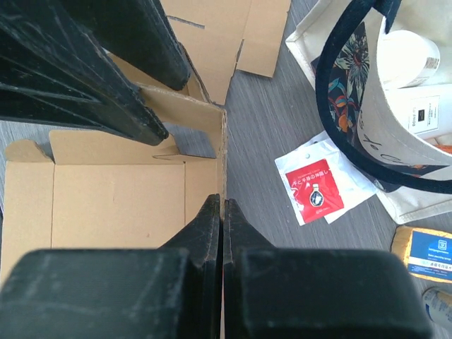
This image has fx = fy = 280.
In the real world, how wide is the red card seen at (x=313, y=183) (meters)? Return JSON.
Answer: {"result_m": 0.064}
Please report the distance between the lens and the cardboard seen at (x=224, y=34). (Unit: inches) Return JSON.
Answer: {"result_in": 16.6}
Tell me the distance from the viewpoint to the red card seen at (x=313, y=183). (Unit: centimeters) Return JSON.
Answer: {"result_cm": 41.2}
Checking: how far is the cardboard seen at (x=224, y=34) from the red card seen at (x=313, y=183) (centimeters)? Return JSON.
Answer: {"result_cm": 26.3}
